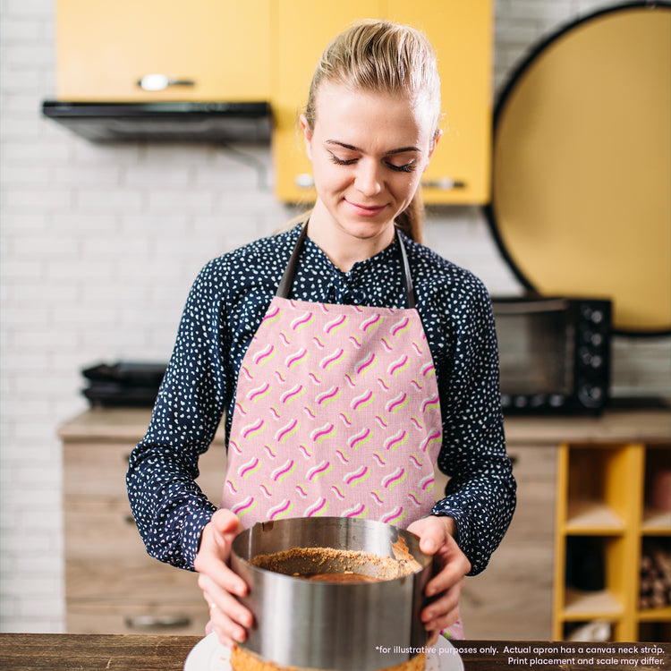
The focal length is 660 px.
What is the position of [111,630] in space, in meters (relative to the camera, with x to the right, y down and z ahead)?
(-0.69, 0.91, 2.05)

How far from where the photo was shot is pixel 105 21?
2.06 m

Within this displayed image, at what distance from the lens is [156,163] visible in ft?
8.01

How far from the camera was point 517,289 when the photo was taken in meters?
2.53

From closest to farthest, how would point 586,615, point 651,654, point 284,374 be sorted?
point 651,654 → point 284,374 → point 586,615

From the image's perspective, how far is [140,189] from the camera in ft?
8.04

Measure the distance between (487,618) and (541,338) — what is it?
35.4 inches

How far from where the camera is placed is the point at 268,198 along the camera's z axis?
2.48 metres

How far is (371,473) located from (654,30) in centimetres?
223

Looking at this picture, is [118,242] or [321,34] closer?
[321,34]

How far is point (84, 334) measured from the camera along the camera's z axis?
8.17ft

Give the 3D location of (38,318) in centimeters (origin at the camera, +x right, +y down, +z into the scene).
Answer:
(-111, -6, 247)

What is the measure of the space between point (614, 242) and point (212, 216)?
151cm

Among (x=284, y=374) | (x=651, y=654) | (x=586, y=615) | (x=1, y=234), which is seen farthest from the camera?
(x=1, y=234)

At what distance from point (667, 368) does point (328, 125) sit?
82.1 inches

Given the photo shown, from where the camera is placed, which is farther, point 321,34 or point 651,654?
point 321,34

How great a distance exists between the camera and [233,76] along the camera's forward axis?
6.86ft

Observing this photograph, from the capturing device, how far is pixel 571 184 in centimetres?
248

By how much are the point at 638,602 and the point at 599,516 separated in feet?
0.97

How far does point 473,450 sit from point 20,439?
1997 millimetres

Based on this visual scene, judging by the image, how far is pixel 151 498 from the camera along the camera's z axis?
0.92 metres

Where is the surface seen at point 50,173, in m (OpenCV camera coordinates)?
(-1.04, -0.60, 2.44)

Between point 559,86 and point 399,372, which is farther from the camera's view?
point 559,86
